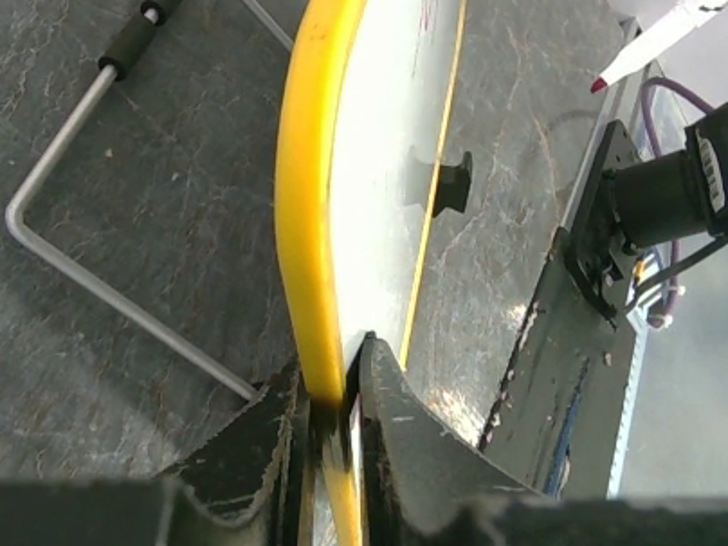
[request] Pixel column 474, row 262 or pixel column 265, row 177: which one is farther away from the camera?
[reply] The farther one is pixel column 474, row 262.
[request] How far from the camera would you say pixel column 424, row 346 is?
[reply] 0.341 m.
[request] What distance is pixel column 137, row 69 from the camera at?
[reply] I'd say 0.253 m.
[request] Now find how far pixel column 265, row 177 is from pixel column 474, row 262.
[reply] approx 0.151 m
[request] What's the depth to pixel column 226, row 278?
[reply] Pixel column 226, row 278 sits about 0.260 m away.
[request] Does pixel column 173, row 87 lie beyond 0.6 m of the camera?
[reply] No.
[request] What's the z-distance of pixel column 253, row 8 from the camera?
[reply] The camera is 0.305 m from pixel column 253, row 8.
